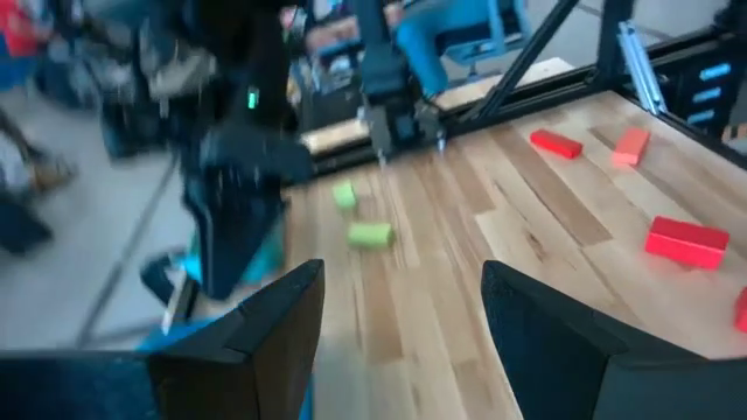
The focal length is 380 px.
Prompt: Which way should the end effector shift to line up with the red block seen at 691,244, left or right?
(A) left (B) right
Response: B

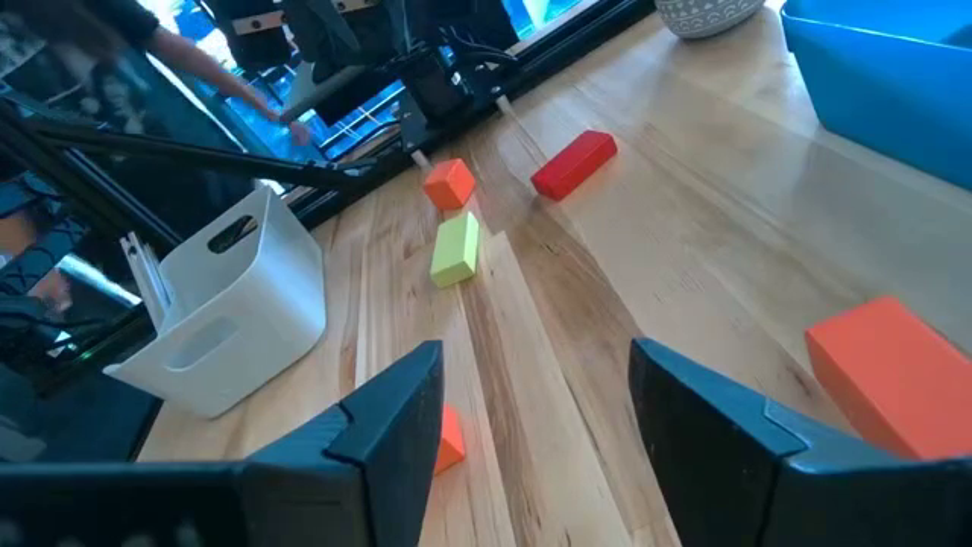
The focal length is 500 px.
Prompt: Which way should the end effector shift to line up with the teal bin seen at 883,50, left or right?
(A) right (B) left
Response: A

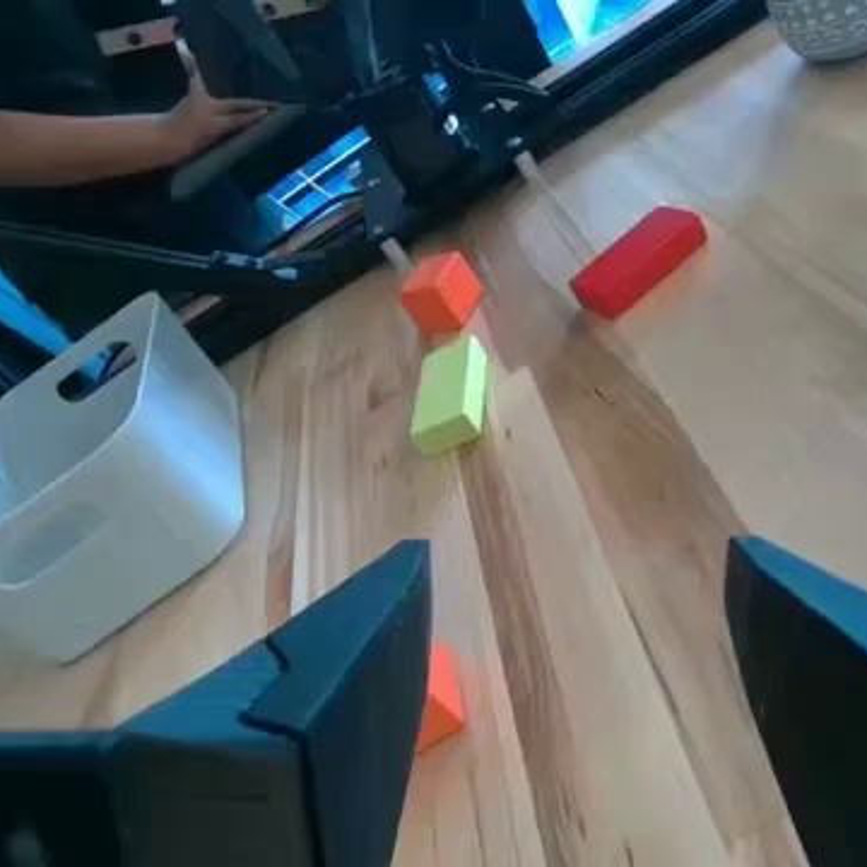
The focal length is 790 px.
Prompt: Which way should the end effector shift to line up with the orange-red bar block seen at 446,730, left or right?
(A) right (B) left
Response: B

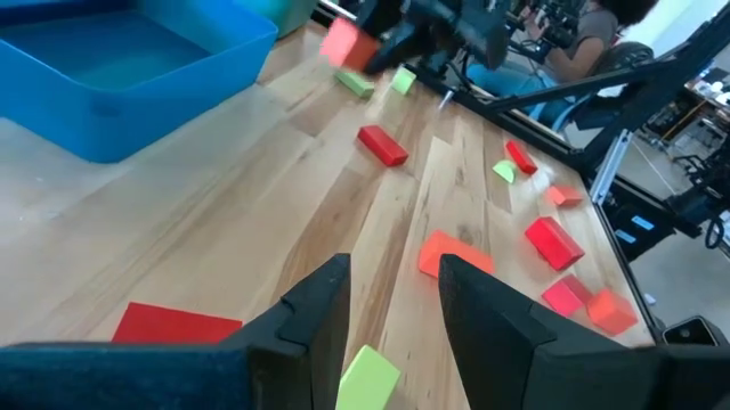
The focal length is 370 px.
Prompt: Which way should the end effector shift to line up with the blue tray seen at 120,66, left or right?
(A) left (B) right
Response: A

